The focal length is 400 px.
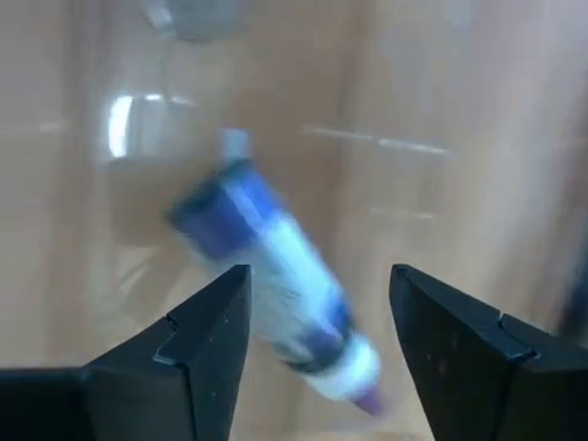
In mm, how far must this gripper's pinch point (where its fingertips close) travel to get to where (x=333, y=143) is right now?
74

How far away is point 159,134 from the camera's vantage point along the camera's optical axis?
0.495ft

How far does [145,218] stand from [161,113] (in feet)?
0.135

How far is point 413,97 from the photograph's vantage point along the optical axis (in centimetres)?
16.5

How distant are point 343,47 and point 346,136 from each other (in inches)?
1.35

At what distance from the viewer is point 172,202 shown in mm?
157

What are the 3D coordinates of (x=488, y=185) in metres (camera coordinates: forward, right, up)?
(0.180, 0.088, 0.016)

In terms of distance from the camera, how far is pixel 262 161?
160 millimetres

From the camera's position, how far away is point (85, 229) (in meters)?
0.154

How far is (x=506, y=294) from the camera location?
0.195 m

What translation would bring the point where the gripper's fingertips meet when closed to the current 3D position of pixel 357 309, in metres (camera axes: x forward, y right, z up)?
(0.073, 0.019, -0.022)

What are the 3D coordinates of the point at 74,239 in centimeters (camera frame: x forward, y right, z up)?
(15.4, -8.5, -0.7)

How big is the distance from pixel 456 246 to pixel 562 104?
0.078 meters

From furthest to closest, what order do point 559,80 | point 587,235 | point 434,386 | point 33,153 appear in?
point 587,235, point 559,80, point 33,153, point 434,386

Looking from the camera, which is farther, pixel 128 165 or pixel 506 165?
pixel 506 165

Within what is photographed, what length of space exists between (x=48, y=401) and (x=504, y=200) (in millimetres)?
191

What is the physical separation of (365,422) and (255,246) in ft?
0.404

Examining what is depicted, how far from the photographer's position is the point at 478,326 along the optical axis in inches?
2.74

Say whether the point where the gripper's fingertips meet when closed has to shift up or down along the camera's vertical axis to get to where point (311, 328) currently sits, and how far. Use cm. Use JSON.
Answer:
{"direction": "down", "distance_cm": 1.9}

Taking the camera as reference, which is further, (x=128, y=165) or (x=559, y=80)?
(x=559, y=80)

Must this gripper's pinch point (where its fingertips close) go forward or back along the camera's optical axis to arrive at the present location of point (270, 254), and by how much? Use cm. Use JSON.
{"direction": "forward", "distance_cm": 2.3}

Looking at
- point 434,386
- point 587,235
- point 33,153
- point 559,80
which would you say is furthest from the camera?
point 587,235

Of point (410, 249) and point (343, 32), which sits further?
point (410, 249)

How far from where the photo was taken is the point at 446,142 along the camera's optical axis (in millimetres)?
172

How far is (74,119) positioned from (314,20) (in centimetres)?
9.6

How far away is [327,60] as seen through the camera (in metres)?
0.155

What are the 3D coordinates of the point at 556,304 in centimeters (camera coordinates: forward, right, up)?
(20.1, 13.3, -4.2)
